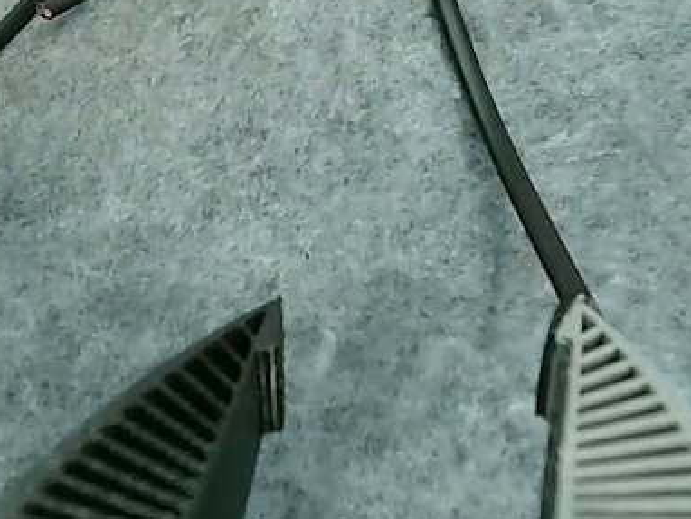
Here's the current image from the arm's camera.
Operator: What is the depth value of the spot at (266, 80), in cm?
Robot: 19.3
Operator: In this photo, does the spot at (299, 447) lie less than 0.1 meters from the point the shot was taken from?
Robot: No
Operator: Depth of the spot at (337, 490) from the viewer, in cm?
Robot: 16.2
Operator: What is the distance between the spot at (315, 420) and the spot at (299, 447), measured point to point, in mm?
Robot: 6
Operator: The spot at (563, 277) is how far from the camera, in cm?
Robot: 15.8
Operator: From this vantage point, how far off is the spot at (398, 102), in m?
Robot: 0.183
